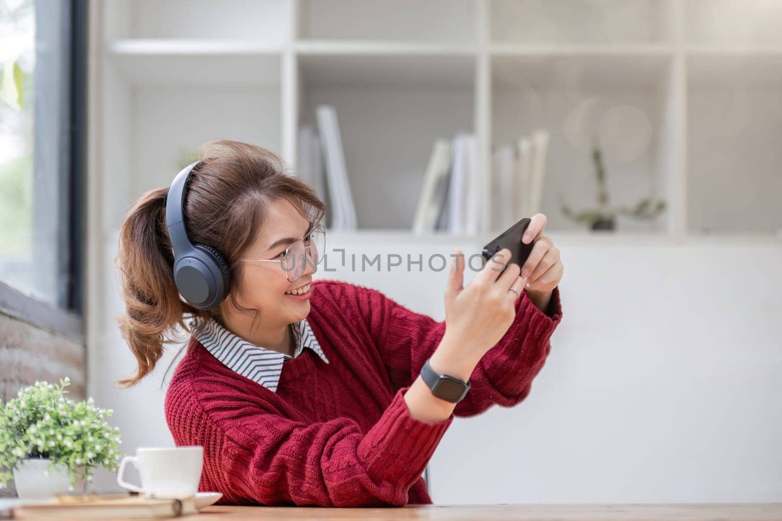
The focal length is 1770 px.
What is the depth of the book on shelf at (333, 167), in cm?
303.6
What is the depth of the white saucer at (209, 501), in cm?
203.5
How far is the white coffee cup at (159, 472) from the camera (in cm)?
199.8
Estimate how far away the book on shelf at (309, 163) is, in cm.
304.1
